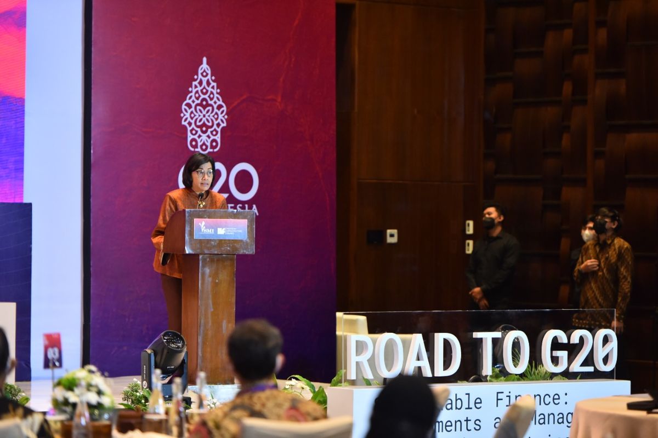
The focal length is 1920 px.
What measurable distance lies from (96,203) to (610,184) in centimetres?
471

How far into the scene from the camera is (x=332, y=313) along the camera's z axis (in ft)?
54.5

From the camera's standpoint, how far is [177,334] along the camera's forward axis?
429 inches

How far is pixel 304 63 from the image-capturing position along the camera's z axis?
16.1 metres

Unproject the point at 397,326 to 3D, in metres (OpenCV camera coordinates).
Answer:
(0.35, 0.55, 9.85)

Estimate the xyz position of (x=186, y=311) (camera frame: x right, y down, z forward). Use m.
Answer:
(-0.85, 0.55, 11.42)

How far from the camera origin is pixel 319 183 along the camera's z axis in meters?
16.4

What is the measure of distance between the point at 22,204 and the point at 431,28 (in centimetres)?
541

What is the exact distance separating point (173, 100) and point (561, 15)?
431 centimetres

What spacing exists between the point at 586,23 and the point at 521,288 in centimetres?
253

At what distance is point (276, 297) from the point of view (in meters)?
16.0

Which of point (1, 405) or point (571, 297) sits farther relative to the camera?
point (571, 297)

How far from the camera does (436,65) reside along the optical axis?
1799 centimetres

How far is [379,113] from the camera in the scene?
1755 cm

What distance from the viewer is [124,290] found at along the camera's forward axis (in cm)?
1458

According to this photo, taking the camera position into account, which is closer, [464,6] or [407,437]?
[407,437]

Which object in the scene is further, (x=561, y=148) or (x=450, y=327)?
(x=561, y=148)

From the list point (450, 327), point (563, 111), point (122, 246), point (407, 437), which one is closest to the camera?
point (407, 437)

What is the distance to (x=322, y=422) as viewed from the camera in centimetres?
516

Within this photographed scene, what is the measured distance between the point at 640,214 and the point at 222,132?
3662mm

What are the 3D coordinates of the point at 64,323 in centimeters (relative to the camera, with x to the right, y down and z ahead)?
(-196, 78, 1416)

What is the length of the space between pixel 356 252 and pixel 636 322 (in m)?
2.72

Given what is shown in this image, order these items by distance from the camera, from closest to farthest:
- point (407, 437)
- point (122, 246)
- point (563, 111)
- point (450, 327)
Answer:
1. point (407, 437)
2. point (450, 327)
3. point (122, 246)
4. point (563, 111)
